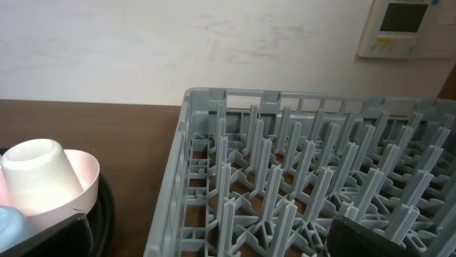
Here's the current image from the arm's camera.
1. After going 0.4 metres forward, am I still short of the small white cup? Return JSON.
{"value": false}
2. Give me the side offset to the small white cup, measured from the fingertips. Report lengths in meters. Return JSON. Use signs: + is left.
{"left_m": 0.175}
